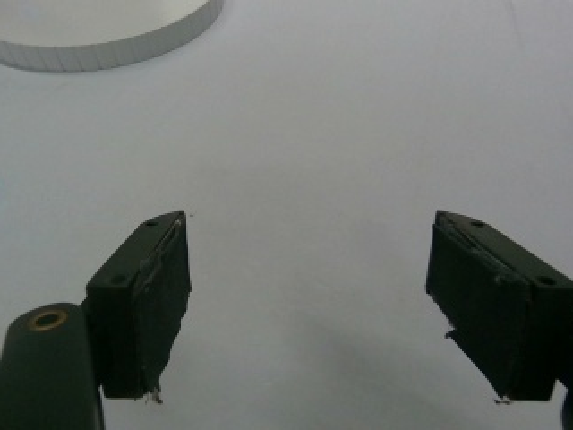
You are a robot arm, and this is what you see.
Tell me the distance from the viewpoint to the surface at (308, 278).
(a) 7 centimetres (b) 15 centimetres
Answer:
b
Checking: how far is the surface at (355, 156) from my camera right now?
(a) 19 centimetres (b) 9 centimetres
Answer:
a
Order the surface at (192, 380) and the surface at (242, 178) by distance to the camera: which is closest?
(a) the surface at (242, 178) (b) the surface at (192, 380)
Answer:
b
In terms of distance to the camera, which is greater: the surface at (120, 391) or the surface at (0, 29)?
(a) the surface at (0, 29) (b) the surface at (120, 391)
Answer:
a
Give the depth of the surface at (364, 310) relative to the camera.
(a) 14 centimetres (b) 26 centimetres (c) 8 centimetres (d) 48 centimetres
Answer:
a
